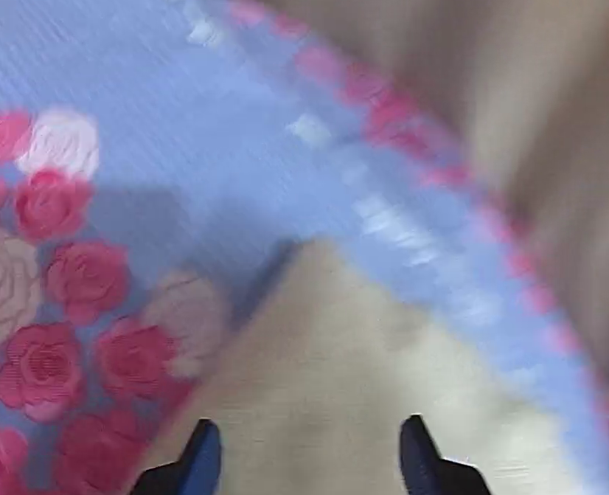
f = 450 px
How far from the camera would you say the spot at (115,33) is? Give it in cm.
The depth is 17.1cm.
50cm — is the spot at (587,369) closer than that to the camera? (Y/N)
Y
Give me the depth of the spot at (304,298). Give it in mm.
Close to 165mm.
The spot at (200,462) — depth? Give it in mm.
Somewhere near 89mm.
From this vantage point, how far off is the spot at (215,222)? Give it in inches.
Around 6.2in.
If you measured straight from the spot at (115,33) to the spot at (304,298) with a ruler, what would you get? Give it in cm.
I get 14.2cm.
